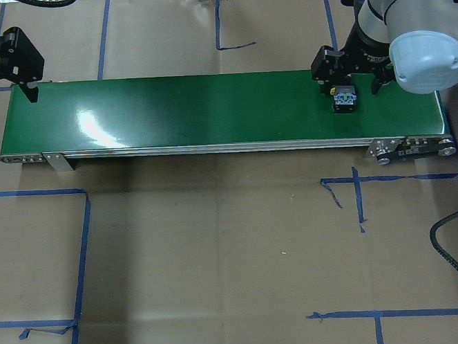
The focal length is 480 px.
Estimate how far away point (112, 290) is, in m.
0.81
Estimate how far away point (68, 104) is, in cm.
90.0
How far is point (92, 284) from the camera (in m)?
0.82
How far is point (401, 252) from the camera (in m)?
0.82
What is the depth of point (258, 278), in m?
0.81
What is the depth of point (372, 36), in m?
0.67
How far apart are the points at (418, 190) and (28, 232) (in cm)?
70.2
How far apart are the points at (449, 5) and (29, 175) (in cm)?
73.8
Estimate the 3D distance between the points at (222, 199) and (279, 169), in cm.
12.2
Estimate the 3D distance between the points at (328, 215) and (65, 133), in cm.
49.2
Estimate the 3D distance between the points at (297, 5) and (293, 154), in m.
0.37
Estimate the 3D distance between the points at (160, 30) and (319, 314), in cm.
67.1
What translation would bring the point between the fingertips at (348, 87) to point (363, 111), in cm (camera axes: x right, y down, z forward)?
2.9, 4.1, 1.1
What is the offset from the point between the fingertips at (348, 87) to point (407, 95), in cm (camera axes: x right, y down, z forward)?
11.0, 1.1, 1.7
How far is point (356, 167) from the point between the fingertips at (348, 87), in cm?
14.5
